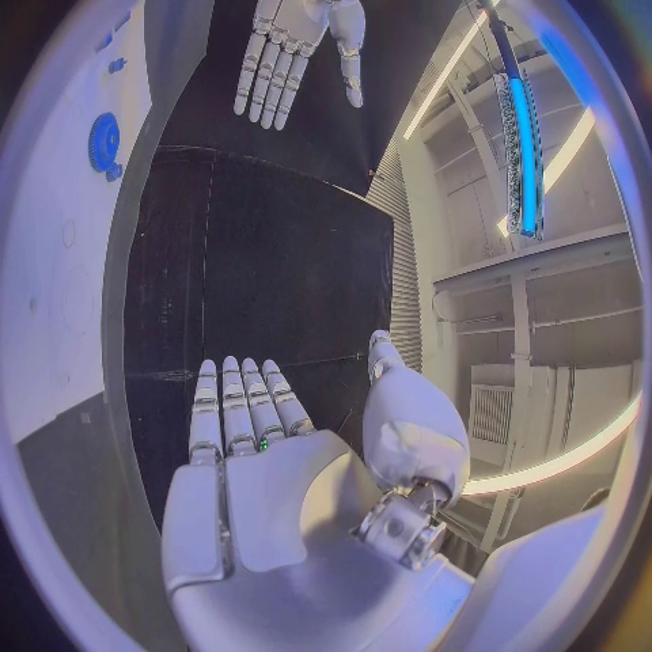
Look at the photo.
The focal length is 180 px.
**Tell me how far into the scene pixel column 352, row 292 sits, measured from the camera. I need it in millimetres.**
Approx. 1030 mm

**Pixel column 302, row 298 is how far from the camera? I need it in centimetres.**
Approx. 88.5 cm

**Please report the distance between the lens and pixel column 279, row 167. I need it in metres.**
Approx. 0.794 m

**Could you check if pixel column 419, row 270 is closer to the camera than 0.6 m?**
No

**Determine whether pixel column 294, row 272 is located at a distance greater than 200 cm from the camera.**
No

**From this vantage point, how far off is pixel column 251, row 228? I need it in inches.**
Approx. 29.8 in

